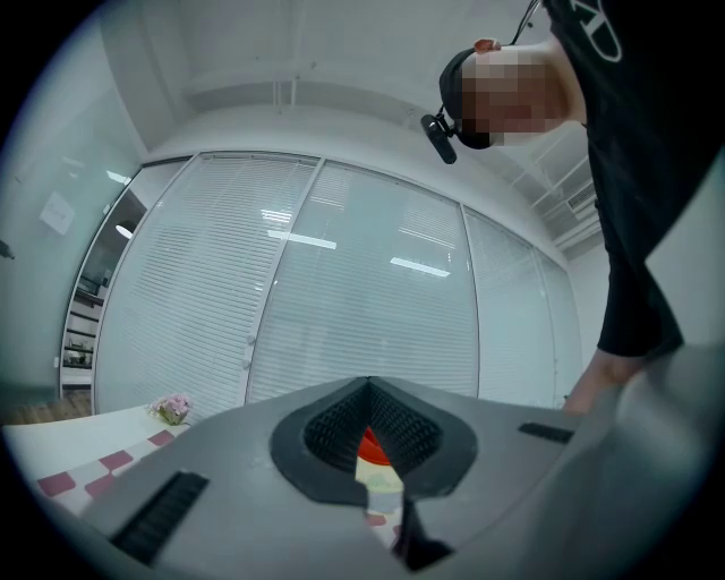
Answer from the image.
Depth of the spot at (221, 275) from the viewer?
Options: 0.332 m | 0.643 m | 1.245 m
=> 0.643 m
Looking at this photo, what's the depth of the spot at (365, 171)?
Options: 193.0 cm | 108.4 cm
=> 108.4 cm
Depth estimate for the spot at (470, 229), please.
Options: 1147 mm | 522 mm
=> 1147 mm
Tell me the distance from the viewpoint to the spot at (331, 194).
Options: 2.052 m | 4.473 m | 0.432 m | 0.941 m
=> 0.941 m
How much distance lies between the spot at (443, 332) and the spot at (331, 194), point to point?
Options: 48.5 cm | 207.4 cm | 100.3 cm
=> 100.3 cm
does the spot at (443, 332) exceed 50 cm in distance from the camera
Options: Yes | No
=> Yes
